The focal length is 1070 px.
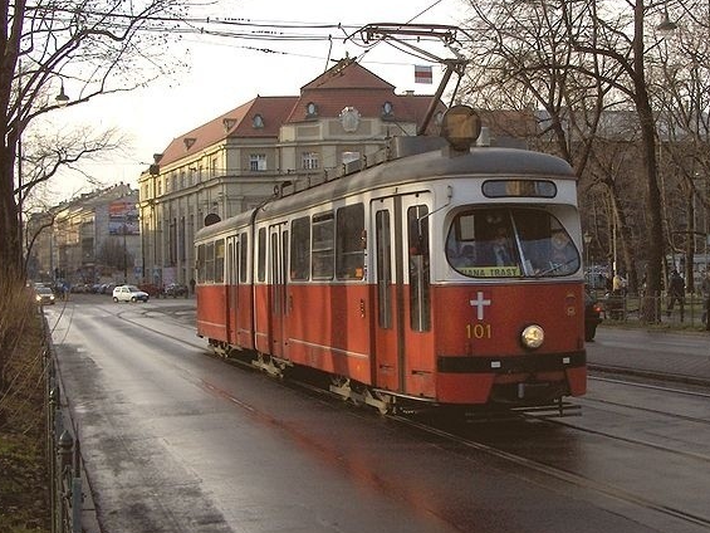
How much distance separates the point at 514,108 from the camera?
36.1m

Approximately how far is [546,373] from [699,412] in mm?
2943

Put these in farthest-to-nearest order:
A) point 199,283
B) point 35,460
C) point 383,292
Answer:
1. point 199,283
2. point 383,292
3. point 35,460

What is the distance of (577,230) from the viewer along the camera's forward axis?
11927 millimetres

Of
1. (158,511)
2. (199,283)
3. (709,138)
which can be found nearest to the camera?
(158,511)

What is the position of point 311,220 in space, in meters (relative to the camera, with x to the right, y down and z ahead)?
(-0.64, -0.67, 15.83)

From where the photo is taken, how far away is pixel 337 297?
1435 centimetres

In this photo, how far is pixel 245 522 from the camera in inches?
318

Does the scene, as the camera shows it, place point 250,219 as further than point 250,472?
Yes

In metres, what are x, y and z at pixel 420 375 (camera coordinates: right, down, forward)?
(0.71, 1.19, 11.71)

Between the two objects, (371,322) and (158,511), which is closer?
(158,511)

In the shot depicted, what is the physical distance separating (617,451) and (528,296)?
6.26 feet

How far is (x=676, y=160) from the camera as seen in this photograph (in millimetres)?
50606

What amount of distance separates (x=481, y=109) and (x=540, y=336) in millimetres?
24090

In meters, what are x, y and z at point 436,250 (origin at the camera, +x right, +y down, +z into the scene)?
(0.88, -0.17, 11.47)

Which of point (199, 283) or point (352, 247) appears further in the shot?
point (199, 283)

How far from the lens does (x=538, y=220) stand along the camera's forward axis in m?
11.8

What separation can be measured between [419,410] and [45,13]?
1209cm

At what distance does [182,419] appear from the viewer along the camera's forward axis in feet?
46.7

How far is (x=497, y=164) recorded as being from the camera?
1161 cm

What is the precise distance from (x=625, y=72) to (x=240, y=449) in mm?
29026

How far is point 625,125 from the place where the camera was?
47778 millimetres

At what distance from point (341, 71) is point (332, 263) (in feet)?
36.0
